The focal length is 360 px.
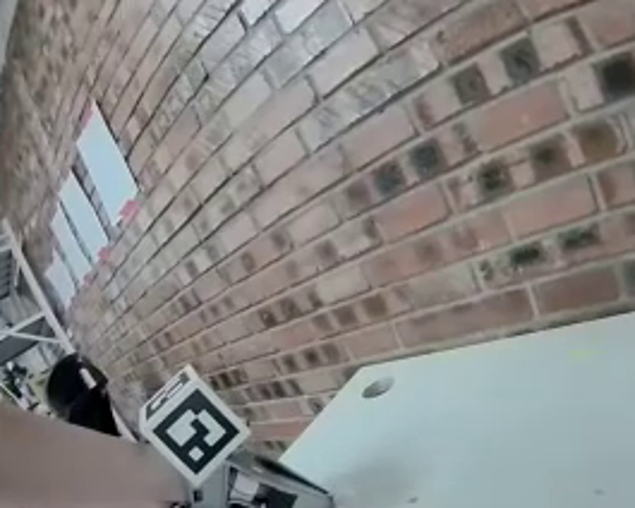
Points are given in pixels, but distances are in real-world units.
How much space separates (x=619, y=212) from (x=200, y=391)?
512mm

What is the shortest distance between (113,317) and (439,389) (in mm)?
1325

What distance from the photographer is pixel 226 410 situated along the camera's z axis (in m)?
0.271

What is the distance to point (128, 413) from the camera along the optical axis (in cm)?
174.7

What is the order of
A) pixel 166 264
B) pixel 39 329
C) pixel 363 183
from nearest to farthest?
pixel 363 183, pixel 166 264, pixel 39 329

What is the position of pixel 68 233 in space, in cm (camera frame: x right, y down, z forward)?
(-98.6, -12.3, 134.7)

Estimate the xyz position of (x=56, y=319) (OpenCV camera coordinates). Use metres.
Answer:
(-1.465, 0.290, 1.807)

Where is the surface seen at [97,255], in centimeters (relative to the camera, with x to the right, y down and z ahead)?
(-79.1, -2.6, 124.1)

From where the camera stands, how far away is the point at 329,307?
2.277ft

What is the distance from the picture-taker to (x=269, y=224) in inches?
28.36

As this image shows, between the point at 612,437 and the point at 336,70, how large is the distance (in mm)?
584

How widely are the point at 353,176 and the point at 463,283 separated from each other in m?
0.242

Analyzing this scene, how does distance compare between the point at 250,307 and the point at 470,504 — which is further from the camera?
the point at 250,307

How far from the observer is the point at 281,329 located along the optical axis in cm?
79.3

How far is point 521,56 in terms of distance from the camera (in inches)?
15.87

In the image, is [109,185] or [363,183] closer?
[363,183]

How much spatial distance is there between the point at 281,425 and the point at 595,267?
845 mm

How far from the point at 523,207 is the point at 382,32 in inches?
12.24

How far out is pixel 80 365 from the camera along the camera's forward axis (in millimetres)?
1095

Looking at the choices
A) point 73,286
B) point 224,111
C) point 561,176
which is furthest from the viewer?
point 73,286

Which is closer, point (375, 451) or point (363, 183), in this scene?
point (375, 451)

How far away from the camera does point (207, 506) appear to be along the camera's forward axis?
9.52 inches

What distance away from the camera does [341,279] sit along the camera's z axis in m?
0.659
